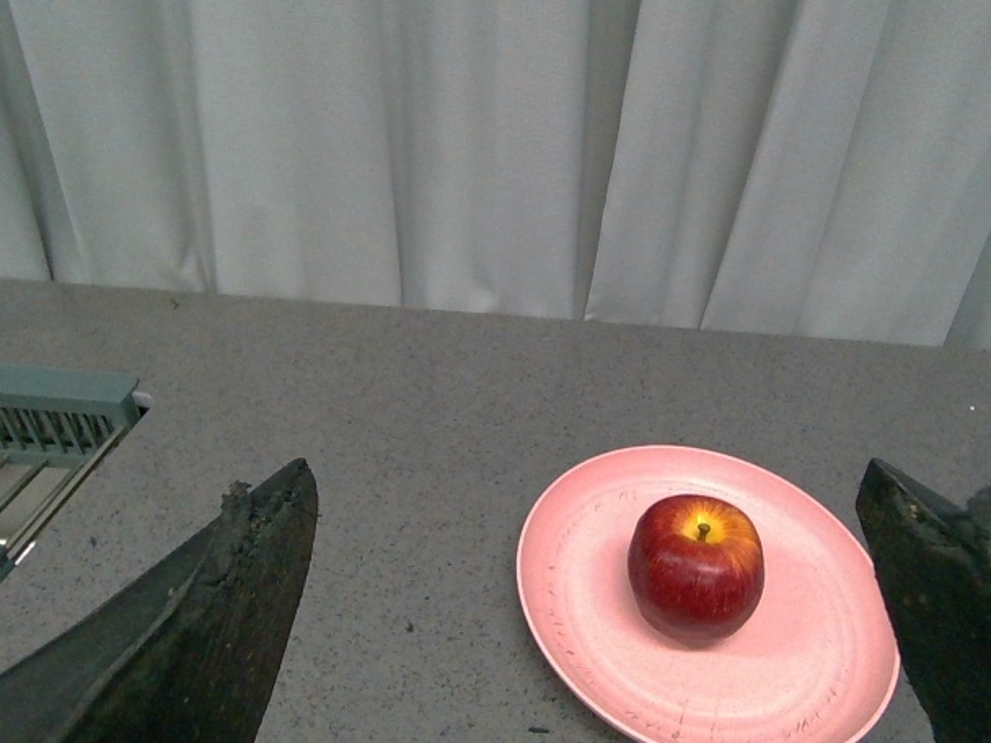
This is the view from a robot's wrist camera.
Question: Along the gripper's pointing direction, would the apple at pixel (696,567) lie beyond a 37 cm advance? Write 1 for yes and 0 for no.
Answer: 0

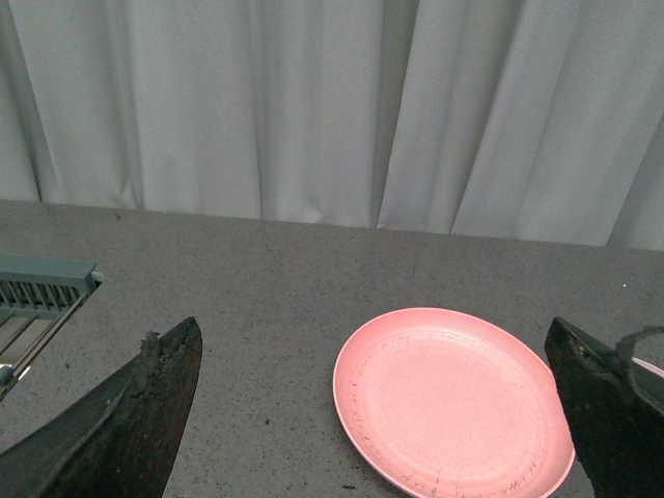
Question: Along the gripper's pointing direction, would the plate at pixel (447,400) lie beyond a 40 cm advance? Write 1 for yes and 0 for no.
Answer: 0

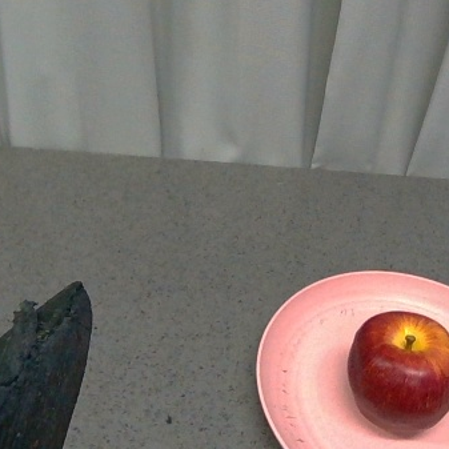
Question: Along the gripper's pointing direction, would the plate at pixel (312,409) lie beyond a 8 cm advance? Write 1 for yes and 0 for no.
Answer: 1

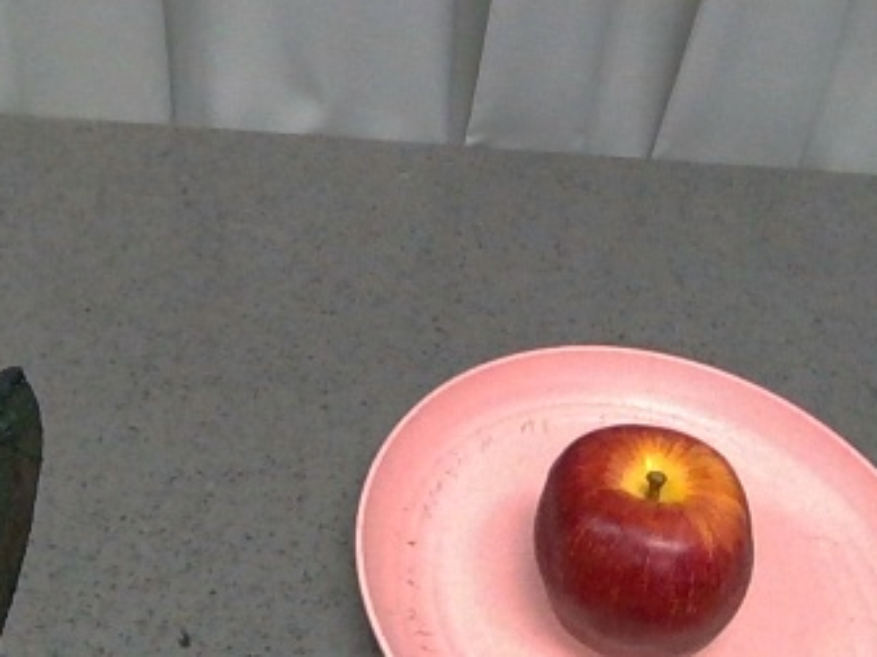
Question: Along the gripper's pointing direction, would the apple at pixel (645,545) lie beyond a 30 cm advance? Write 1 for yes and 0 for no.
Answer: 0

